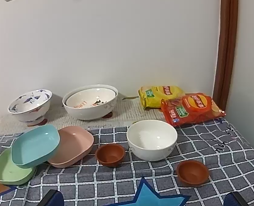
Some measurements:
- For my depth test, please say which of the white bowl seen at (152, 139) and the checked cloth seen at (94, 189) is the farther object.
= white bowl
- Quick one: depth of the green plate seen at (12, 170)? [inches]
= 16.7
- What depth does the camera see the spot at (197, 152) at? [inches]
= 17.2
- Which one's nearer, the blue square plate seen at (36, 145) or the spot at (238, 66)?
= blue square plate seen at (36, 145)
